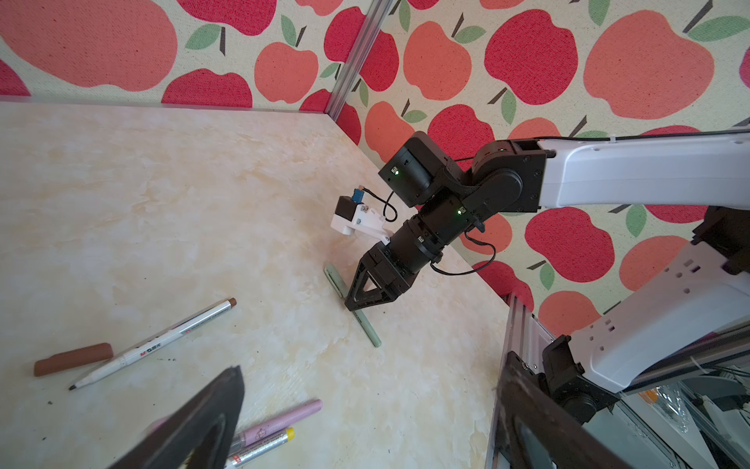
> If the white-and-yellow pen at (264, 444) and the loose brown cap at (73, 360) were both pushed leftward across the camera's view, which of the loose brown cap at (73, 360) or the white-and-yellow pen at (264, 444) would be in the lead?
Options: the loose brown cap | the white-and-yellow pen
the loose brown cap
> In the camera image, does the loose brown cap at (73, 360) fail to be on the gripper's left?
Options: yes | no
no
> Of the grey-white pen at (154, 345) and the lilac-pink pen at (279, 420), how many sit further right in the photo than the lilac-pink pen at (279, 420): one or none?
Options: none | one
none
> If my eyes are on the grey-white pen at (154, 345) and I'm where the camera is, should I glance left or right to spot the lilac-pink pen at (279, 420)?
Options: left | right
right
